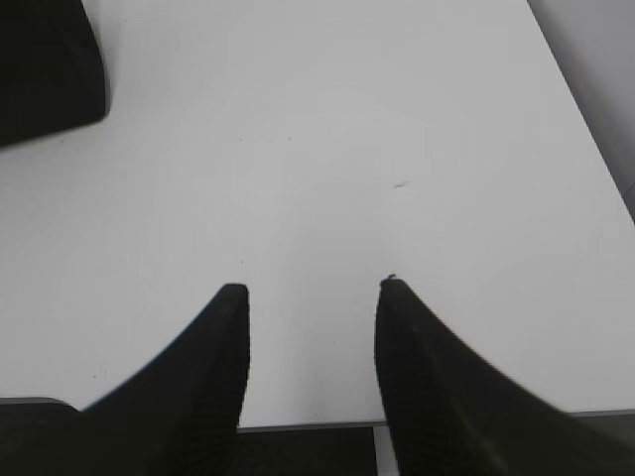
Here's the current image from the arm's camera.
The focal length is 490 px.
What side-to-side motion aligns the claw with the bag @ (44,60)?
Left by 191 mm
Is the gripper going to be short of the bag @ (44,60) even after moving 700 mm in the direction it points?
Nope
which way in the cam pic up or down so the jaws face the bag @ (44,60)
Up
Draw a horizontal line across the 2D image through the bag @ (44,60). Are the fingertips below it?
Yep
